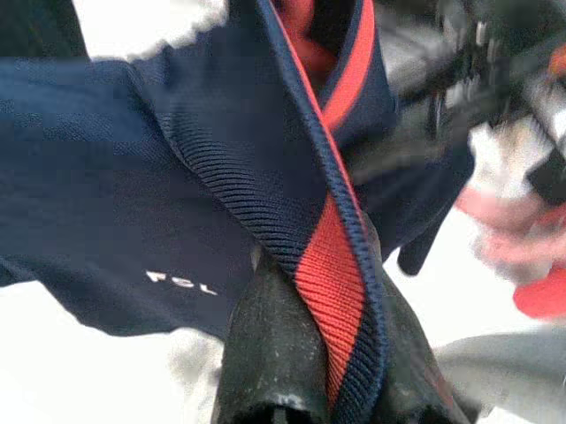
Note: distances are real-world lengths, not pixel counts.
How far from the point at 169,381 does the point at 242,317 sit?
0.734 meters

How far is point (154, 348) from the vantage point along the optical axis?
2.317 ft

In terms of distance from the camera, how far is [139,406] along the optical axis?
0.664m

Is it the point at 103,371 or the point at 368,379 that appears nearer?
the point at 368,379

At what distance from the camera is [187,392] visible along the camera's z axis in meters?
0.687

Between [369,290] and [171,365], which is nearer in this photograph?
[369,290]

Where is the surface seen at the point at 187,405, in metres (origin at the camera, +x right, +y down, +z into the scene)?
(-0.185, 0.368, 0.678)

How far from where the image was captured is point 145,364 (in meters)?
0.693

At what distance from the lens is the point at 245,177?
7.2 cm

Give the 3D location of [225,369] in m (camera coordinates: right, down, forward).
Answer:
(-0.010, 0.026, 0.059)

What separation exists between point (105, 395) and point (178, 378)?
0.132m

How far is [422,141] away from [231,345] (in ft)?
0.331

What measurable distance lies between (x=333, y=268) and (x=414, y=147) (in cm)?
8.5

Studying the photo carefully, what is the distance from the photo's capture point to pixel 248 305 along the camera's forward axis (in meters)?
0.063

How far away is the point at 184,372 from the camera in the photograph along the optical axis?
2.300 ft

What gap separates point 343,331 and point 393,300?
0.011 meters

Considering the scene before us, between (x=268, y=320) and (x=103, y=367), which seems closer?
(x=268, y=320)

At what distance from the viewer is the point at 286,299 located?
0.061m

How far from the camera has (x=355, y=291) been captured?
0.056 meters

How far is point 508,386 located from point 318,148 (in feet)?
1.056

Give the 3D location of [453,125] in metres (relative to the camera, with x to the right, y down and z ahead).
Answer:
(0.060, -0.031, 0.126)
